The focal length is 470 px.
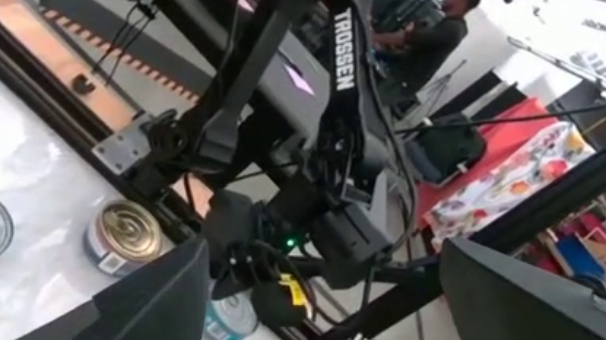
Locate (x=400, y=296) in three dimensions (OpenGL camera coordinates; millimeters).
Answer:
(135, -176, -658)

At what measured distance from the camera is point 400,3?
170.99 inches

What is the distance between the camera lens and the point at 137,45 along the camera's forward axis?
309.8cm

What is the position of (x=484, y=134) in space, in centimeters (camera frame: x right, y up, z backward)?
(179.9, 34.7, -481.7)

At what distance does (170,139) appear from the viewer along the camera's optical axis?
0.611 meters

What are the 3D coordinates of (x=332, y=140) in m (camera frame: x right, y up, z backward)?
(0.029, 0.030, -0.491)

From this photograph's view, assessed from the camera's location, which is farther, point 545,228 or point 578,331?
point 545,228

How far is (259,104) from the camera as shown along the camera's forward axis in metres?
0.984

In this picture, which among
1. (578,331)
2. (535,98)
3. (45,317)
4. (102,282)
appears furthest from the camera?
(535,98)

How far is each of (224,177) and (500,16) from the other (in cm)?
442.4

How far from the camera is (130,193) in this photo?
646mm

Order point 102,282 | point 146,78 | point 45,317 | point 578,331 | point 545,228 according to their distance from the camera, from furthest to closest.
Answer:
point 146,78, point 545,228, point 102,282, point 45,317, point 578,331

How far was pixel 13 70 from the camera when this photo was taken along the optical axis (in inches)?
24.40

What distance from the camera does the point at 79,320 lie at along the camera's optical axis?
6.5cm

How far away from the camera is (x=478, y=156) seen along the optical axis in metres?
4.783

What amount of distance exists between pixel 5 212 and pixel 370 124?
14.73 inches

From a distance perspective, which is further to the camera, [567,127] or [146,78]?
[567,127]

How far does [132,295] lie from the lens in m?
0.074

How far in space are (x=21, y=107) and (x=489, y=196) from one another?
4.511 meters

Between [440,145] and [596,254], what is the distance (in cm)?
170.6

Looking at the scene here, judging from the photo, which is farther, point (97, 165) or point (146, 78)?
point (146, 78)

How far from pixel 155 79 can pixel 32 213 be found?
105.83 inches

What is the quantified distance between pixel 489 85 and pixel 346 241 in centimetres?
487.3
